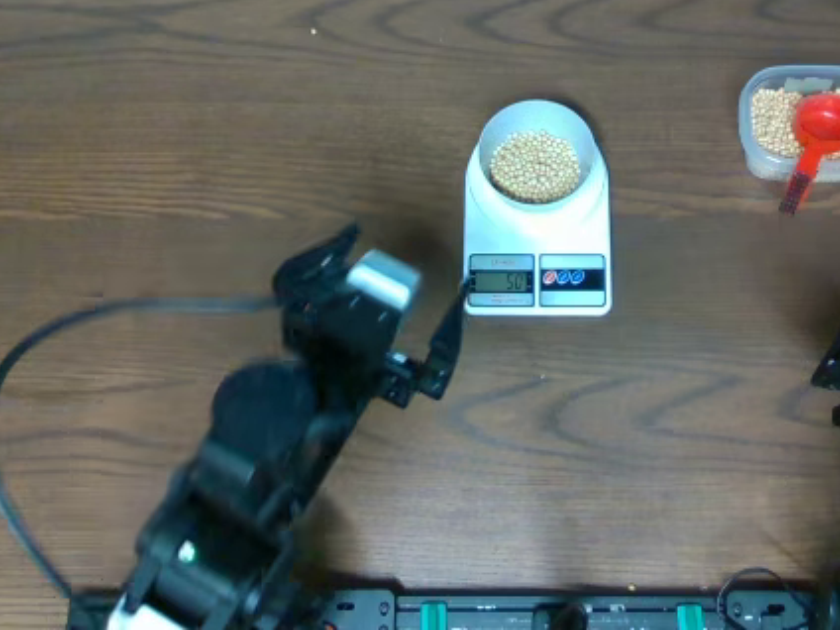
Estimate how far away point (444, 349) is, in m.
0.61
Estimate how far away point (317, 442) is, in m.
0.54
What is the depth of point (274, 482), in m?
0.53
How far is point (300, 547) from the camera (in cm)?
56.9
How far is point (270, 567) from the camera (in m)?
0.54
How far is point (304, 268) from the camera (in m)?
0.62
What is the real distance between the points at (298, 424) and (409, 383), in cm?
11.5
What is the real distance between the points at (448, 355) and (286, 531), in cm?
15.2
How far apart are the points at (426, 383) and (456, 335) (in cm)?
4.9
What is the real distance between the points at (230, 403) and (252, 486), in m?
0.05
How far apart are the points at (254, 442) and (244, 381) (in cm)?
3.7
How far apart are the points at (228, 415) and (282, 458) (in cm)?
3.8
